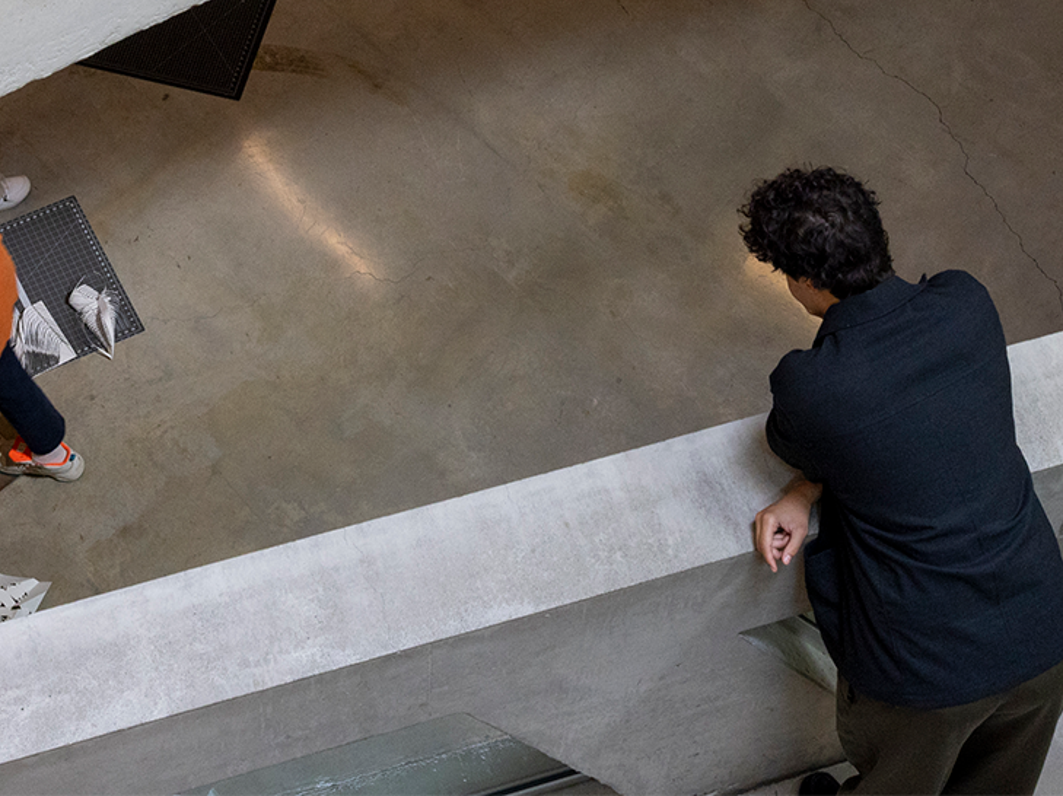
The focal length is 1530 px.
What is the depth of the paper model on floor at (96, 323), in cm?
458.6
